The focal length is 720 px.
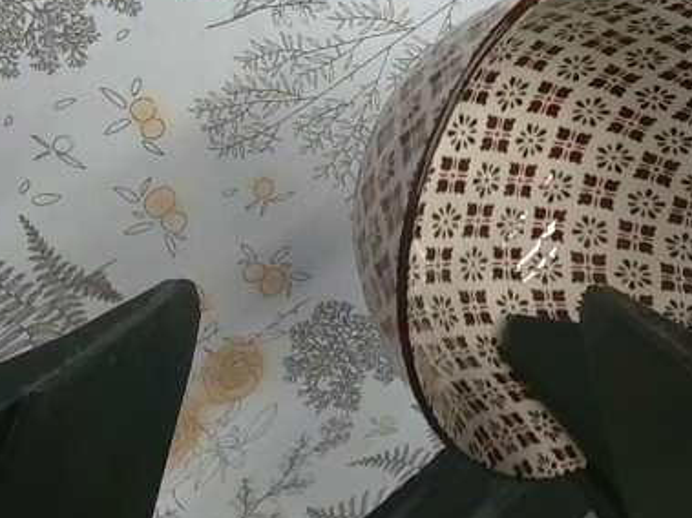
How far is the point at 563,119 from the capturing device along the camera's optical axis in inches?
7.56

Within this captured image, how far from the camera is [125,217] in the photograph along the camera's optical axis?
0.926ft

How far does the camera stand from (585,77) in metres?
0.183

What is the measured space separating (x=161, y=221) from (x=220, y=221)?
0.078 ft

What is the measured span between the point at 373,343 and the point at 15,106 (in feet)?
0.609

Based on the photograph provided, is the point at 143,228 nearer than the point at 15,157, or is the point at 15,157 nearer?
the point at 15,157

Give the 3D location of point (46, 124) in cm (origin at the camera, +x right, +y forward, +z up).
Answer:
(-10.7, 26.1, 4.8)

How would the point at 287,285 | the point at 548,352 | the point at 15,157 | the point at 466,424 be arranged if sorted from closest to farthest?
1. the point at 466,424
2. the point at 548,352
3. the point at 15,157
4. the point at 287,285

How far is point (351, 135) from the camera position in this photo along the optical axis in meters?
0.316

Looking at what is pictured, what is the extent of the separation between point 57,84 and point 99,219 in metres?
0.052

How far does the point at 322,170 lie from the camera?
12.37 inches

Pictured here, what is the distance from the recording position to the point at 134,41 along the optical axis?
267 millimetres

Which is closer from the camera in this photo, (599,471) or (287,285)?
(599,471)

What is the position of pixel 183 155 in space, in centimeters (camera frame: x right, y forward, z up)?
(-6.4, 28.6, 4.1)

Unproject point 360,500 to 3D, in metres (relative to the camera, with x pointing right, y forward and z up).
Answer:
(0.008, 0.371, -0.122)

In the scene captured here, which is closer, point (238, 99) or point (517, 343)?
point (517, 343)

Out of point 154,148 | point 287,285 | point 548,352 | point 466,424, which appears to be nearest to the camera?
point 466,424

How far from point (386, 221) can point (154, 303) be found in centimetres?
4.3

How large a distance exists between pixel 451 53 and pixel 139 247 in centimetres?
19.1

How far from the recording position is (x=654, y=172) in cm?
19.3

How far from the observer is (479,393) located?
0.559 ft

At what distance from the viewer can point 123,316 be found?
4.77 inches

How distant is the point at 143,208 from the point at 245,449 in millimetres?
121
